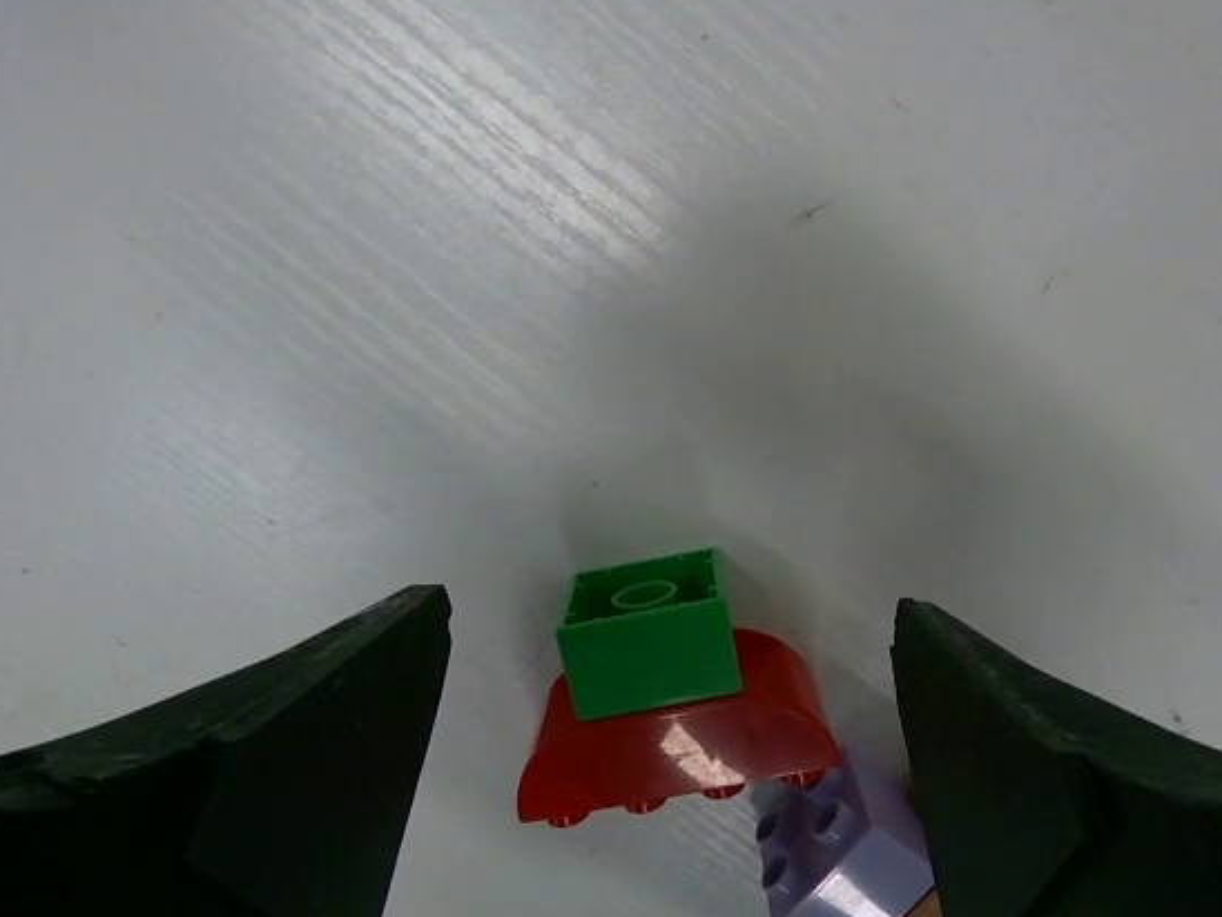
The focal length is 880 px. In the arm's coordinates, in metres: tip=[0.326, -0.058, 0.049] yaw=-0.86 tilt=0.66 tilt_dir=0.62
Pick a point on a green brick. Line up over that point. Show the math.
Green brick: pixel (643, 636)
Spot straight below the gripper: (663, 590)
Error right in the image ≈ -0.004 m
Error up in the image ≈ -0.007 m
Image right, in the arm's axes = (cos(yaw), sin(yaw)) = (cos(-0.86), sin(-0.86)) = (0.652, -0.758)
Image up, in the arm's axes = (-sin(yaw), cos(yaw)) = (0.758, 0.652)
Move = error right * image right + error up * image up = -0.004 * (0.652, -0.758) + (-0.007) * (0.758, 0.652) = (-0.008, -0.002) m
Goal = tip + move = (0.326, -0.058) + (-0.008, -0.002) = (0.318, -0.060) m
Length of the move = sqrt((-0.008)^2 + (-0.002)^2) = 0.008 m
Lined up before the move (within 0.02 m)? 0.008 < 0.02, so yes
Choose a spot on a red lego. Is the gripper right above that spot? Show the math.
Red lego: pixel (761, 732)
Spot straight below the gripper: (663, 590)
Error right in the image ≈ 0.019 m
Error up in the image ≈ -0.027 m
Image right, in the arm's axes = (cos(yaw), sin(yaw)) = (cos(-0.86), sin(-0.86)) = (0.652, -0.758)
Image up, in the arm's axes = (-sin(yaw), cos(yaw)) = (0.758, 0.652)
Move = error right * image right + error up * image up = 0.019 * (0.652, -0.758) + (-0.027) * (0.758, 0.652) = (-0.008, -0.032) m
Goal = tip + move = (0.326, -0.058) + (-0.008, -0.032) = (0.318, -0.090) m
Length of the move = sqrt((-0.008)^2 + (-0.032)^2) = 0.033 m
Lined up (within 0.02 m)? 0.033 >= 0.02, so no
